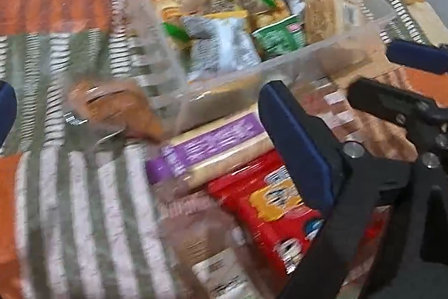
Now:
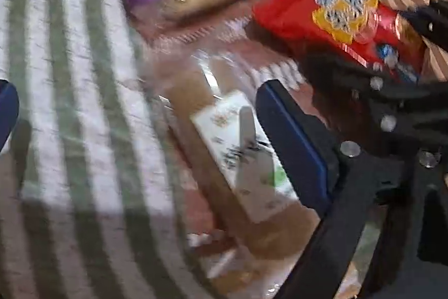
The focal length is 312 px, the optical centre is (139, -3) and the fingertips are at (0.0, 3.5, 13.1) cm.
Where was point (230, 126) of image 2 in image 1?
[219, 270]
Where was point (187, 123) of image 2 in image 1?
[190, 270]
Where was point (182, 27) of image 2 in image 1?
[190, 193]
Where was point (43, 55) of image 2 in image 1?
[85, 216]
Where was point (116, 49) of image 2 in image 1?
[140, 209]
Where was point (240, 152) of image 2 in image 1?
[225, 286]
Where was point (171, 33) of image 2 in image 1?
[182, 197]
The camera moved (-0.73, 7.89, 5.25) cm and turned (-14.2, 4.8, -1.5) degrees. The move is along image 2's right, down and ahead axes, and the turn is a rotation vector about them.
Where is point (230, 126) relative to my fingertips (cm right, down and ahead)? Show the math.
In image 1: (219, 270)
Lens distortion: too large to triangulate
Depth ≈ 12.2 cm
Right of the camera ≈ 3.9 cm
Down from the camera ≈ 5.6 cm
From the fingertips = (right, down, depth) − fingertips = (3.9, 5.6, 12.2) − (0.0, 3.5, 13.1) = (3.9, 2.1, -0.9) cm
Between the fingers? maybe
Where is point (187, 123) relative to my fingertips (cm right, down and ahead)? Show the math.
In image 1: (190, 270)
Lens distortion: too large to triangulate
Depth ≈ 13.4 cm
Right of the camera ≈ 2.2 cm
Down from the camera ≈ 5.8 cm
From the fingertips = (right, down, depth) − fingertips = (2.2, 5.8, 13.4) − (0.0, 3.5, 13.1) = (2.2, 2.3, 0.3) cm
Between the fingers? no
